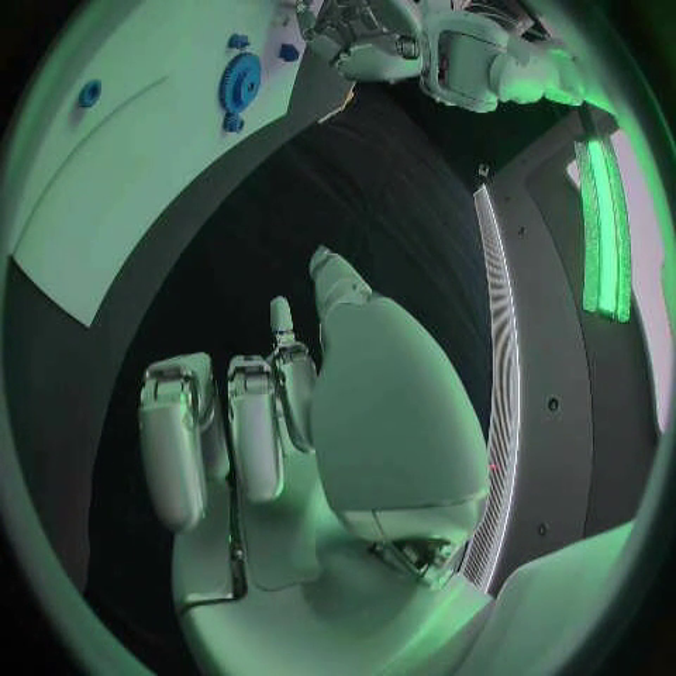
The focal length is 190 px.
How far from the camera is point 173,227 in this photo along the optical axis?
0.17 metres

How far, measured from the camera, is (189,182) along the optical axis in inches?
6.23

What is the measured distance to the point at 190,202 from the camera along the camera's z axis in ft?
0.60

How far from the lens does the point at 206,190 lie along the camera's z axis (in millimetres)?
201

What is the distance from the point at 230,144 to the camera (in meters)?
0.18

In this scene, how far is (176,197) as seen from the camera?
15.3cm

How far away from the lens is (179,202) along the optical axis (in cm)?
16.1
